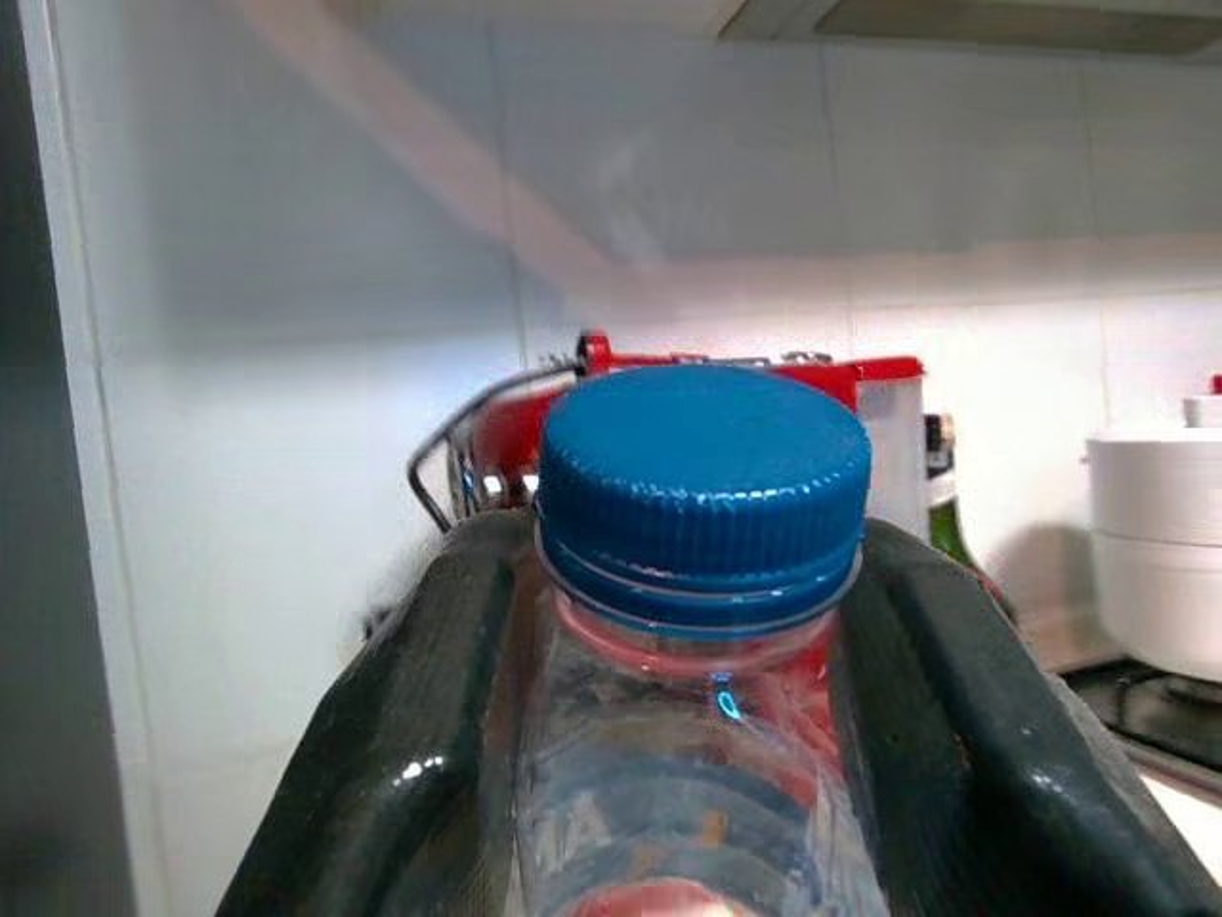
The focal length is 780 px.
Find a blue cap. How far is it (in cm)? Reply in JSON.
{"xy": [701, 488], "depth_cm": 6.1}
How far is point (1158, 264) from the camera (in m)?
0.797
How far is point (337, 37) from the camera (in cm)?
52.8
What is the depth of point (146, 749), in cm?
50.2
